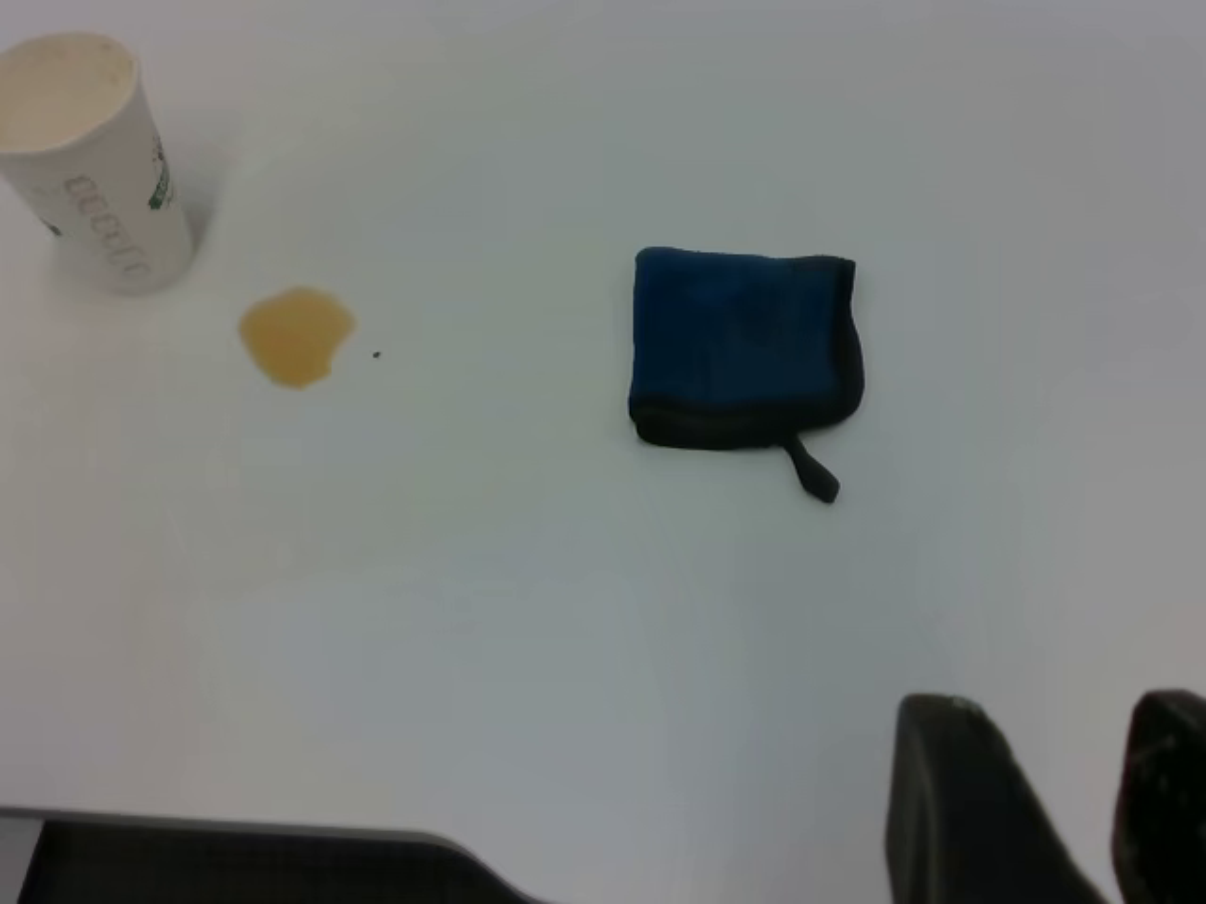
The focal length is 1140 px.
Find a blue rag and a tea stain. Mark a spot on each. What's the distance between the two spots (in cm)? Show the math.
Blue rag: pixel (745, 351), depth ≈ 56.8 cm
Tea stain: pixel (296, 334), depth ≈ 61.5 cm
Difference across the image ≈ 23.4 cm
Depth difference = 61.5 − 56.8 = 4.7 cm
Total distance = √(difference across the image² + depth difference²) = √(23.4² + 4.7²) = 23.9 cm
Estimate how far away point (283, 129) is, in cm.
70.1
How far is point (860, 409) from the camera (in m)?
0.567
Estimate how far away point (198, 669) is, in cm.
51.5
